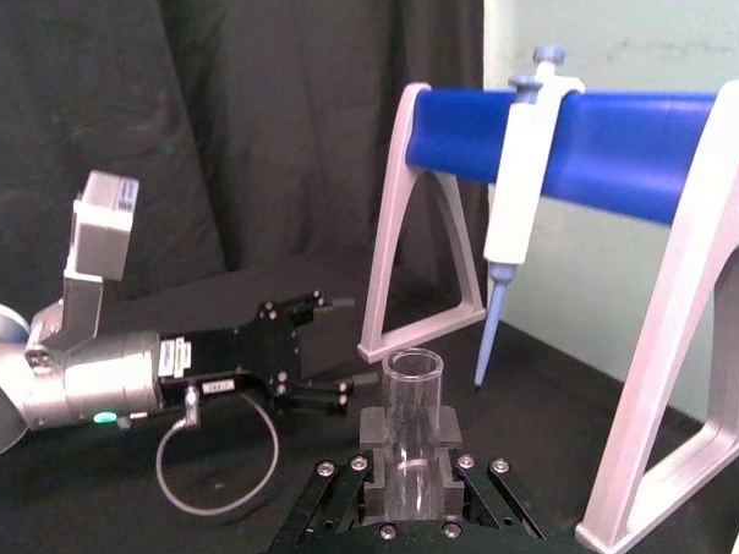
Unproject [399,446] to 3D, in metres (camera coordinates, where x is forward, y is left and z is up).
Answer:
(0.143, -0.009, -0.050)

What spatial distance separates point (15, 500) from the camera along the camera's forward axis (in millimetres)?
382

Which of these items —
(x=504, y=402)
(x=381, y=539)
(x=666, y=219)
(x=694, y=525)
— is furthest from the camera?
(x=504, y=402)

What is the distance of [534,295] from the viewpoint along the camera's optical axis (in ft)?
3.021

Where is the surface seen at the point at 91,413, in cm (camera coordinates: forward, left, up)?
(31.2, 18.1, -8.9)

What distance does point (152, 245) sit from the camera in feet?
2.299

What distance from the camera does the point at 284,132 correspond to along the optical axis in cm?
74.3

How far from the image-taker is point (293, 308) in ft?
1.258

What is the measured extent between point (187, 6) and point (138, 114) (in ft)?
0.506

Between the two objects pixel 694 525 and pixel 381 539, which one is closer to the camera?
pixel 381 539

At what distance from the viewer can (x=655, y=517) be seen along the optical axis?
31.8 centimetres

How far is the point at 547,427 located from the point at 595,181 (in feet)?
0.746

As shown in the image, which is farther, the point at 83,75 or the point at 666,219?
the point at 83,75

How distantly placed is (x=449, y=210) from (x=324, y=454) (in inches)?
10.65

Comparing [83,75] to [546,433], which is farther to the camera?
[83,75]

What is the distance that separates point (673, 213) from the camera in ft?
0.842

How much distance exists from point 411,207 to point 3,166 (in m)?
0.601

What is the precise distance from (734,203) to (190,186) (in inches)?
25.54

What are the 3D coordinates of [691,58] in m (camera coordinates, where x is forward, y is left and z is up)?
(0.576, -0.392, 0.267)

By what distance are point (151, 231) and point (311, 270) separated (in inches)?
9.44

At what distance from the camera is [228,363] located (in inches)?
13.27

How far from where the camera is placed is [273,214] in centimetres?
78.9

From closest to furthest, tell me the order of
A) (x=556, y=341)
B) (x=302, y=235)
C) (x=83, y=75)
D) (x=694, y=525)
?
(x=694, y=525) → (x=83, y=75) → (x=302, y=235) → (x=556, y=341)
